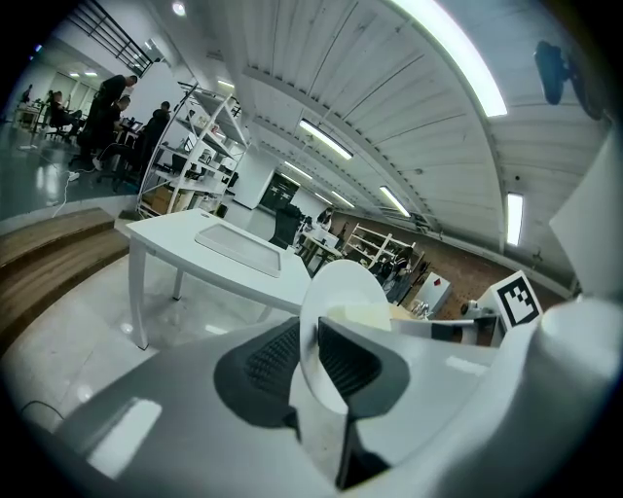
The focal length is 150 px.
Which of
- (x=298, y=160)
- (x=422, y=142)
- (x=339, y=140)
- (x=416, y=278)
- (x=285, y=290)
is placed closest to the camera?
(x=285, y=290)

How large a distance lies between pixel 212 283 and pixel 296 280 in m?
0.350

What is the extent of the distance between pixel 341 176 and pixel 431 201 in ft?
8.231

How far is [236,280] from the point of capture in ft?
1.377

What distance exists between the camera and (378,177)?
10.457 feet

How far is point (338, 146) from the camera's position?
7.350 feet

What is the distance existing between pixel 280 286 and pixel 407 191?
10.790 feet

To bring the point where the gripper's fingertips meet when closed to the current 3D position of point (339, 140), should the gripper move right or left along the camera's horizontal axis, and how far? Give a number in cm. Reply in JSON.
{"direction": "right", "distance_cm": 57.0}

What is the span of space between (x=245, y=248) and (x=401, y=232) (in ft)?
15.827

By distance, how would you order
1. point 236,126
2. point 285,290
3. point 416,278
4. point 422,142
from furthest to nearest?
point 416,278
point 236,126
point 422,142
point 285,290

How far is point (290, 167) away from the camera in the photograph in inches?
192.69

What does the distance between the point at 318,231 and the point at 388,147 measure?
1.955 metres

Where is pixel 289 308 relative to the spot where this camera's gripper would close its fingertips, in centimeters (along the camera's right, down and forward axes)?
(-8.4, 16.4, 38.7)

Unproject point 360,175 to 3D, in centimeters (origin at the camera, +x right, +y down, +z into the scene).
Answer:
(134.6, -196.4, 362.7)

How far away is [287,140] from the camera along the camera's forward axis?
3.420 m

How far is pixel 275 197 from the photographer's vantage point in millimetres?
5228

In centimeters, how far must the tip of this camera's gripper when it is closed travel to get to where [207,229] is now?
65.4

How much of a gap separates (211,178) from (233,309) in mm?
2657

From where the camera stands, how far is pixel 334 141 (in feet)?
7.217

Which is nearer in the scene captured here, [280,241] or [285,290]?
[285,290]

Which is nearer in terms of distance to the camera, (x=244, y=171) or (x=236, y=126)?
(x=236, y=126)

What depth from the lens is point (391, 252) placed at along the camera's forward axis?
4.082 m

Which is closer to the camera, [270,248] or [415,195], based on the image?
[270,248]

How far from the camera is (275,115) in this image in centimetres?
270.3

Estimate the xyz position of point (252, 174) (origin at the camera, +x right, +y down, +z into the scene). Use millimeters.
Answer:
(-2256, -2850, 5126)

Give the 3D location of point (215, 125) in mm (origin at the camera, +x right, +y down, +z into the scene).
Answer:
(-1299, -1670, 1443)

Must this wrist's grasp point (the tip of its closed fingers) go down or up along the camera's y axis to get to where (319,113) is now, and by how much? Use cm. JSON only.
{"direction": "up", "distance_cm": 216.1}
